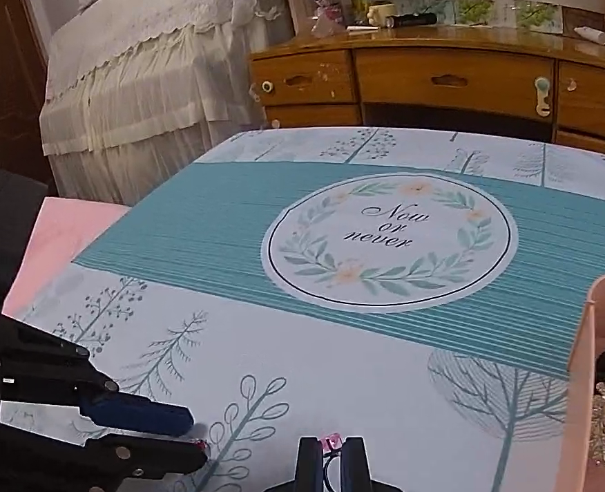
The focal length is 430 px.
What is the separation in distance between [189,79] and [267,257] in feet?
3.700

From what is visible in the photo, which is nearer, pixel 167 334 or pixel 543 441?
pixel 543 441

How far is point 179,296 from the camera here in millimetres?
323

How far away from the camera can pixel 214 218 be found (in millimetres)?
424

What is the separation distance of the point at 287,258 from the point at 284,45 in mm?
1105

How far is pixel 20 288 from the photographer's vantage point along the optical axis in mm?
766

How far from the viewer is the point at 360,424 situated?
7.61 inches

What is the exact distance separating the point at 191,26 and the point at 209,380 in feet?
4.499

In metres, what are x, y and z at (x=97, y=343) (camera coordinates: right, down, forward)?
(-0.162, 0.069, 0.299)

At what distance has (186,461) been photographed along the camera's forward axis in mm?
178

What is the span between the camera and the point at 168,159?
4.974 feet

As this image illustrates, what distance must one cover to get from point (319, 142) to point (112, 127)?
139.1 cm

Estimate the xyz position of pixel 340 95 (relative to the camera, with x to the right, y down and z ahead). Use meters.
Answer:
(0.097, -0.421, 1.123)

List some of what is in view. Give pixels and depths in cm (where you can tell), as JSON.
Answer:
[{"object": "pink box", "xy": [572, 427]}, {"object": "wooden dresser", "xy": [454, 81], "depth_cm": 91.9}, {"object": "pink stone", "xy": [331, 441]}]

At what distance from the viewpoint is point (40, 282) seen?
2.475ft

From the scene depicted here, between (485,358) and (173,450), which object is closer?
(173,450)

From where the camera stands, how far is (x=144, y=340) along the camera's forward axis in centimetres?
28.7

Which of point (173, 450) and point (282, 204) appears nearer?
point (173, 450)
